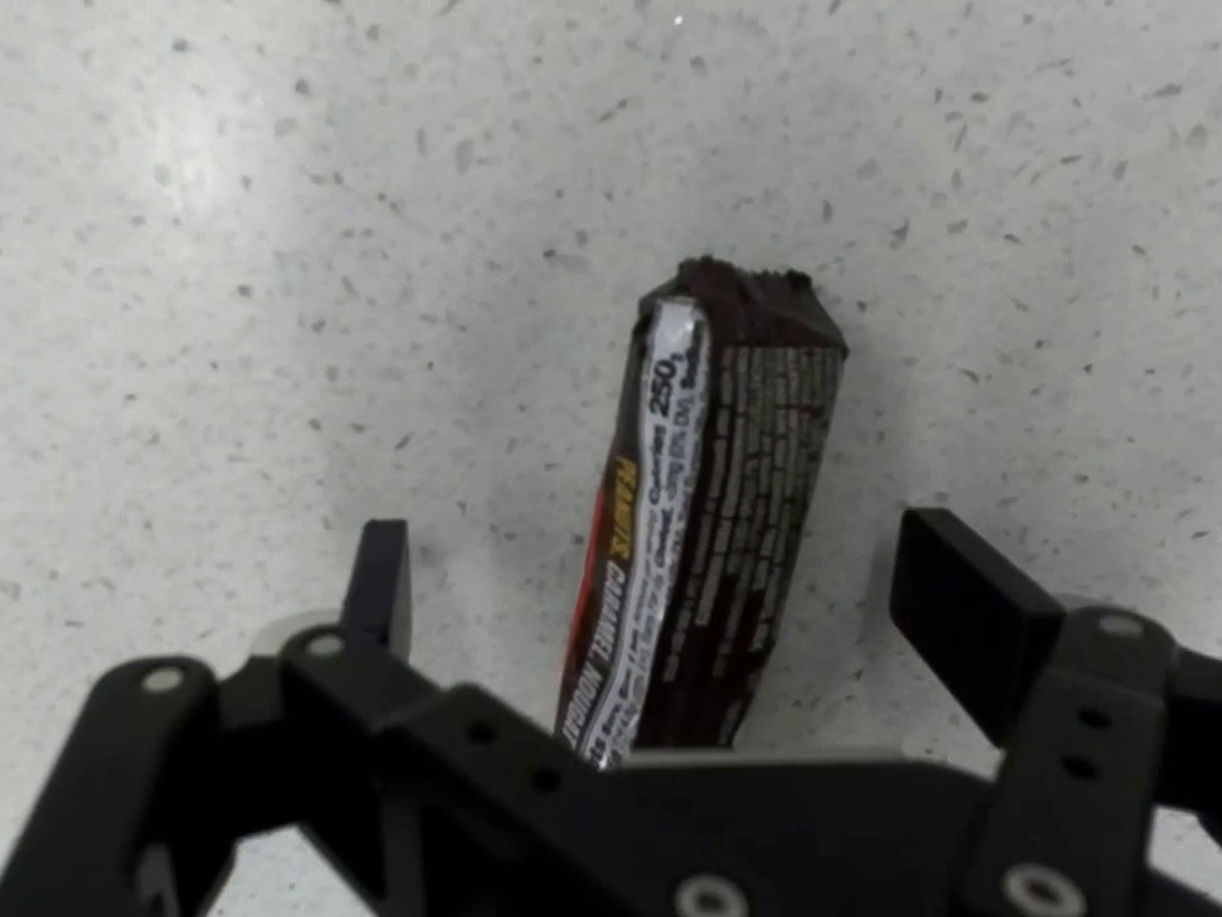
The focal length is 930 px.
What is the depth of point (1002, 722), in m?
0.131
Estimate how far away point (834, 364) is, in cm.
14.6
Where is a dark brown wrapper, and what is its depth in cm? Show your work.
Pixel: (713, 511)
Edges: (598, 498), (800, 541)
Apparent span = √((800 - 598)² + (541 - 498)²) = 207 px
Physical span ≈ 3.4 cm
Distance = focal length · physical span / apparent span = 930 · 3.4 / 207 = 15.3 cm
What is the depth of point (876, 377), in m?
0.166
